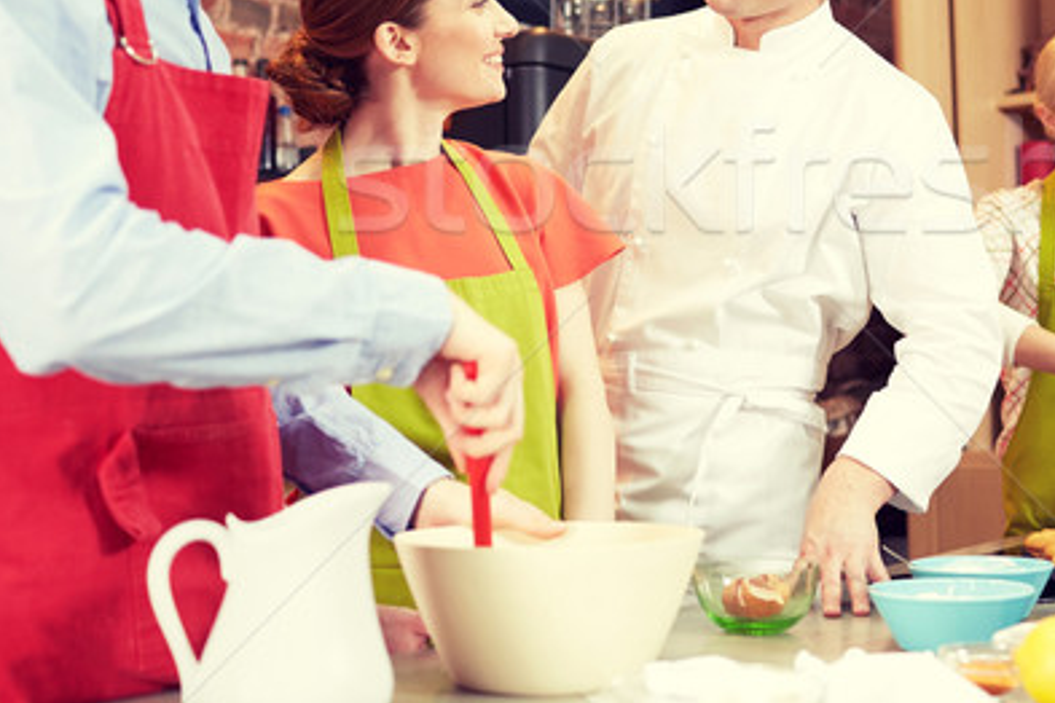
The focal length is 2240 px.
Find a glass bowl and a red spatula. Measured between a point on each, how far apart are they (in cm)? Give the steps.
Glass bowl: pixel (755, 594), depth ≈ 173.7 cm
Red spatula: pixel (479, 481), depth ≈ 155.8 cm
Gap in the image plane ≈ 22.6 cm
Depth gap = 173.7 - 155.8 = 17.9 cm
Total distance = √(gap in the image plane² + depth gap²) = √(22.6² + 17.9²) = 28.8 cm
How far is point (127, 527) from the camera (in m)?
1.572
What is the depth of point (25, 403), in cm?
157.1
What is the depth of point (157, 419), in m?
1.621
